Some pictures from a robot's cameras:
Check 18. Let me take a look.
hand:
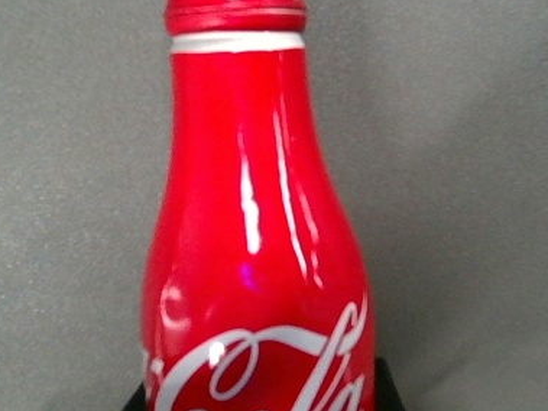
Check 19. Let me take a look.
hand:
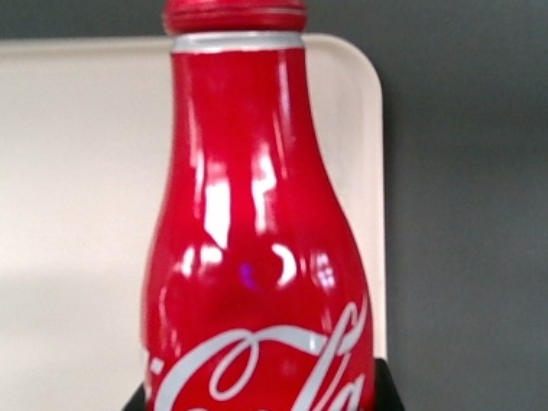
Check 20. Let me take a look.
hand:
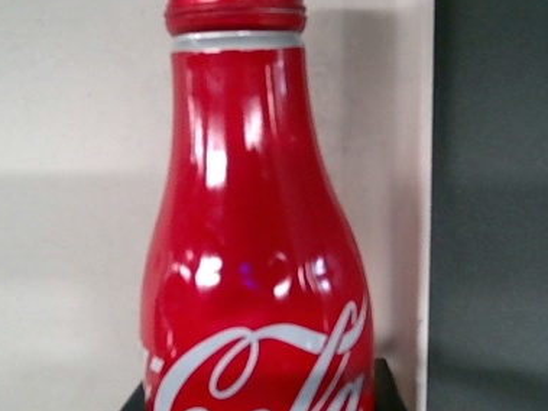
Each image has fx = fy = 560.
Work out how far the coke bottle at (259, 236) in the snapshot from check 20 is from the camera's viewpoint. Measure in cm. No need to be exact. 10 cm
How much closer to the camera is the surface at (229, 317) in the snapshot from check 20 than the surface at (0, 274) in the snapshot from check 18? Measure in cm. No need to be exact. 5 cm
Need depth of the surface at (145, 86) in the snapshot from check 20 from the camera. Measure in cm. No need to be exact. 17 cm
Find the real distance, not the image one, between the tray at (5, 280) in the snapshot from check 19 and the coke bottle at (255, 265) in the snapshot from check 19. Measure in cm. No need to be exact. 27 cm
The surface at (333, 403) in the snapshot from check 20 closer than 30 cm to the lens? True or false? True
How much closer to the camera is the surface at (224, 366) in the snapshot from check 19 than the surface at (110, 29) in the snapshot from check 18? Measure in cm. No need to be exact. 3 cm
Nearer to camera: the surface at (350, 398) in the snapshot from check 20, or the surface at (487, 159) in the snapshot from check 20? The surface at (350, 398) in the snapshot from check 20
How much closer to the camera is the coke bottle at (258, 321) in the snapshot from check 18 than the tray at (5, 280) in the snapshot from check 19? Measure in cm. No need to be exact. 22 cm
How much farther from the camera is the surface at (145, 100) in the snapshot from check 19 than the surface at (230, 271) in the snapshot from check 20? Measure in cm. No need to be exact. 21 cm
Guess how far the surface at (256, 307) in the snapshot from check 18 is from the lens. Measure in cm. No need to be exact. 10 cm
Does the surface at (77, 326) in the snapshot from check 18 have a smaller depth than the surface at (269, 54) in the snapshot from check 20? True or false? False
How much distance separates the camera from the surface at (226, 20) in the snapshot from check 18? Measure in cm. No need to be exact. 10 cm
